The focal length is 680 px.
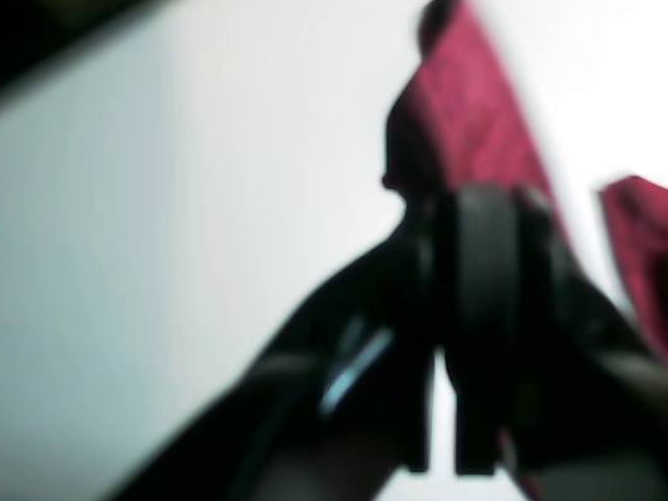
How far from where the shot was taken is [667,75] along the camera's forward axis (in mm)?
402

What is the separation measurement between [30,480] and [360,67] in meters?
0.225

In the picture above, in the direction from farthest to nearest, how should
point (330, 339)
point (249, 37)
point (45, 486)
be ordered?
point (249, 37), point (45, 486), point (330, 339)

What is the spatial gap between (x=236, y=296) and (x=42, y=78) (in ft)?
0.386

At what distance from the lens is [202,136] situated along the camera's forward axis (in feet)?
1.018

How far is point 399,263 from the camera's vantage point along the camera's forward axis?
9.5 centimetres

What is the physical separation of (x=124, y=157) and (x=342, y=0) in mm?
139

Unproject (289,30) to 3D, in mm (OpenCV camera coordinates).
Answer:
(-19, -106, 341)

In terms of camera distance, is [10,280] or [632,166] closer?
[10,280]

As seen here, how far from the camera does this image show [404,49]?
0.355 metres

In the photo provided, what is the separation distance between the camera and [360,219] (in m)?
0.313

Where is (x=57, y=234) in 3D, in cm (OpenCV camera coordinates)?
(-10.1, -0.6, 28.1)

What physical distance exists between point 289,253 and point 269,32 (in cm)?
11.2

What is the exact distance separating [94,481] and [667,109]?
0.358 metres

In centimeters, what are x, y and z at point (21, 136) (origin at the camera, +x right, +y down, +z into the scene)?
(-11.7, -4.4, 29.2)

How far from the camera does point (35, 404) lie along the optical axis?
0.258 meters

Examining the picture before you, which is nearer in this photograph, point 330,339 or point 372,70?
point 330,339

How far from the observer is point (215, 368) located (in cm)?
27.5

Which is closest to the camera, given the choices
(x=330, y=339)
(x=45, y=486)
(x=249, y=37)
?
(x=330, y=339)

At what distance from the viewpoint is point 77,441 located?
0.256m

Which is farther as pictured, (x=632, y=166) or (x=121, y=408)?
(x=632, y=166)

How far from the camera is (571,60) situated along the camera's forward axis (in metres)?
0.385

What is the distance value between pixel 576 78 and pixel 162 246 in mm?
247
